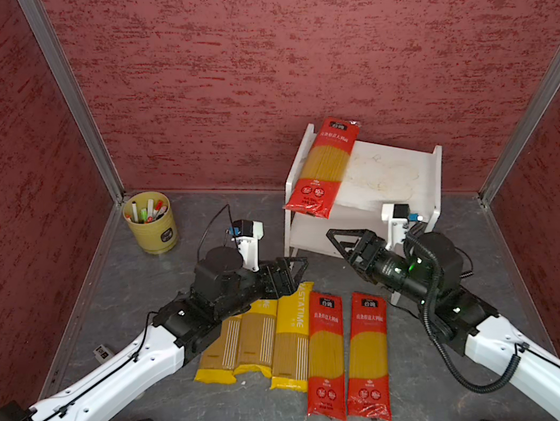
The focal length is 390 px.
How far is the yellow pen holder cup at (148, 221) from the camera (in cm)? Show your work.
Endpoints: (146, 191), (150, 251)
Physical size ≈ 16.0 cm
Size in pixels = √((150 − 146)² + (251 − 191)²) = 60 px
Depth = focal length × physical size / size in pixels = 390 × 16.0 / 60 = 104.0 cm
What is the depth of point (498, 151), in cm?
113.7
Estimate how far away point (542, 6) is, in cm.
83.8
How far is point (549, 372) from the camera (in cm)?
47.2
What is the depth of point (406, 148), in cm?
86.0
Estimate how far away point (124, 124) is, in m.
1.076
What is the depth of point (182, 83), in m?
0.972
